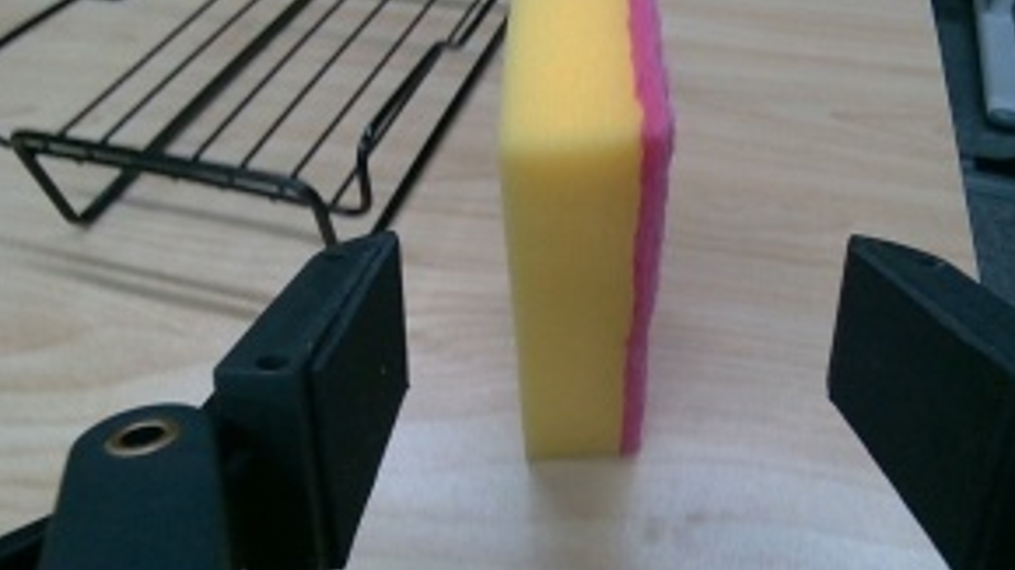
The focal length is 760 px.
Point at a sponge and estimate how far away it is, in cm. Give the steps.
Location: (589, 117)
Edge pixels: (505, 201), (663, 201)
Span in pixels = 663 - 505 = 158 px
Real span ≈ 2.7 cm
Depth = focal length · real span / span in pixels = 760 · 2.7 / 158 = 13.0 cm
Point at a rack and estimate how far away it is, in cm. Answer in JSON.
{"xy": [274, 78], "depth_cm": 33.0}
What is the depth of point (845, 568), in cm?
18.4
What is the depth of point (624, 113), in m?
0.127
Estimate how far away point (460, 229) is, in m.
0.263
